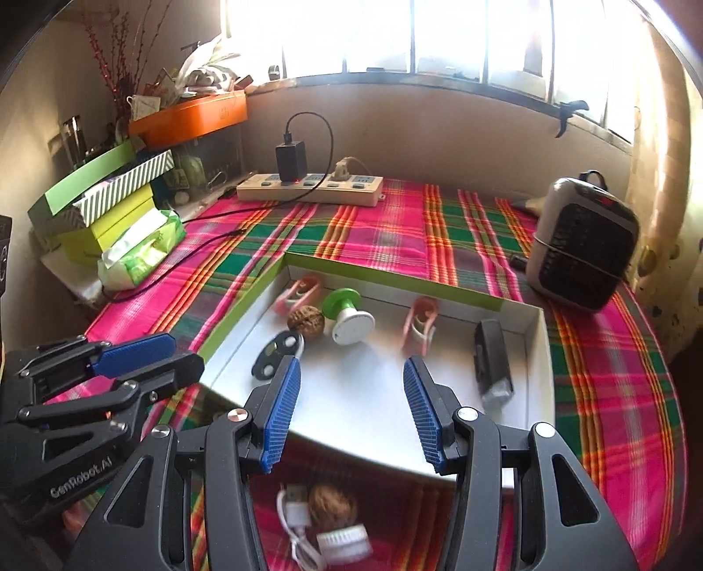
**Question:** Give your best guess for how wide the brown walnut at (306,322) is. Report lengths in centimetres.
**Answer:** 2.6cm

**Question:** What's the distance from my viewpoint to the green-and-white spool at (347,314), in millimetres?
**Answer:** 195mm

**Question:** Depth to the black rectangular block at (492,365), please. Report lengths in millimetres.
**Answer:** 163mm

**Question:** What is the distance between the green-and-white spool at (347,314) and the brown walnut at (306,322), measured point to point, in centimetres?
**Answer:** 3.3cm

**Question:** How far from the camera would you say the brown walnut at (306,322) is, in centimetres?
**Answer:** 20.3cm

